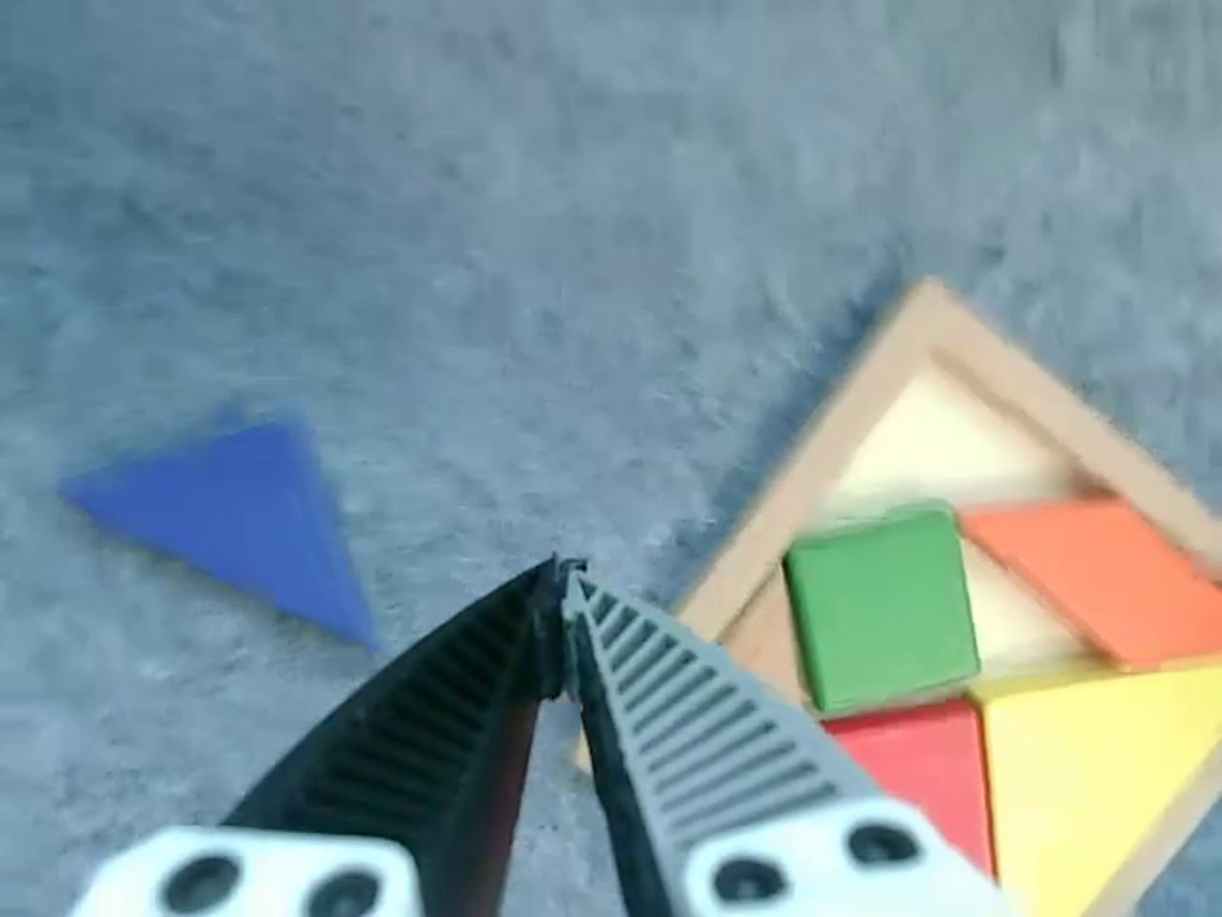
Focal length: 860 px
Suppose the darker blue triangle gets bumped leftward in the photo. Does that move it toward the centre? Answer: No.
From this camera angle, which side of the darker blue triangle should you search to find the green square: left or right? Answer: Right.
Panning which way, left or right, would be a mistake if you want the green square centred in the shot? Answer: Left.
